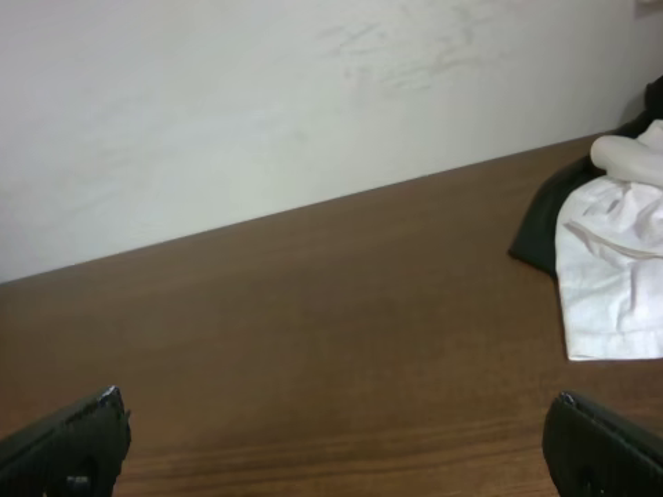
Estimate depth: the surface at x=118, y=185. I need it in inches. Format: JSON

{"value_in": 24.9}

Distance of the surface at x=76, y=90 from the lens? I need it in inches. Format: JSON

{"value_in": 22.4}

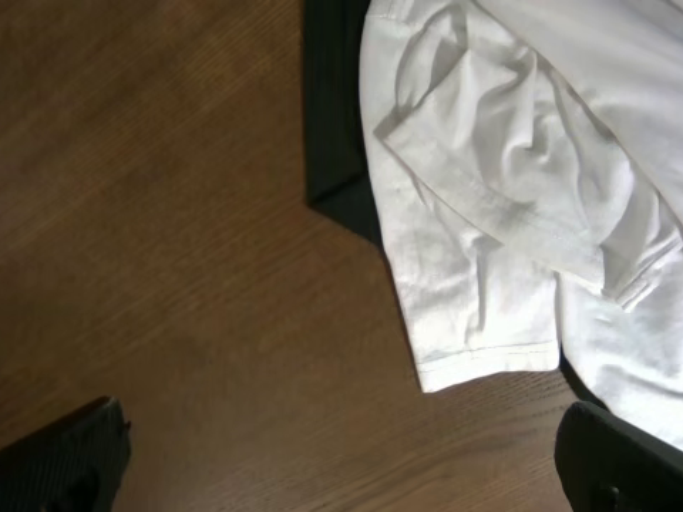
Estimate depth: the surface at x=576, y=386. I need it in inches. Format: JSON

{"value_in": 11.1}

Distance of the surface at x=487, y=174 from the lens? I need it in inches. Format: JSON

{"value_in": 9.9}

